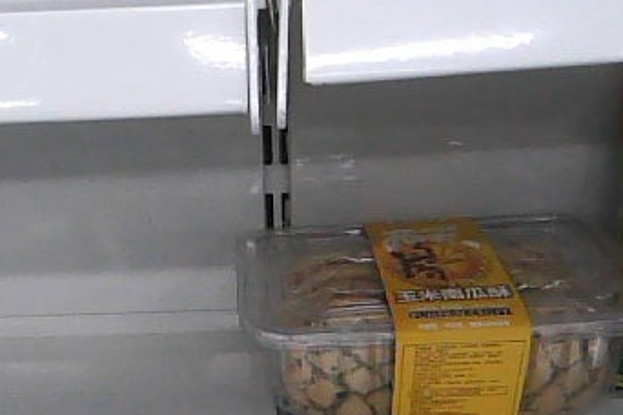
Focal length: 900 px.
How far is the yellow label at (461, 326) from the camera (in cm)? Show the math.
Actual size ~ 7.3 cm
Edge pixels: (395, 334), (529, 319)
Apparent size = sqrt((529 - 395)**2 + (334 - 319)**2) = 135 px
Distance = focal length * actual size / apparent size = 900 * 7.3 / 135 = 48.7 cm
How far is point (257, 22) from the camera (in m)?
0.24
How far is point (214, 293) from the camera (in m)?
0.67
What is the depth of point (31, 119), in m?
0.24
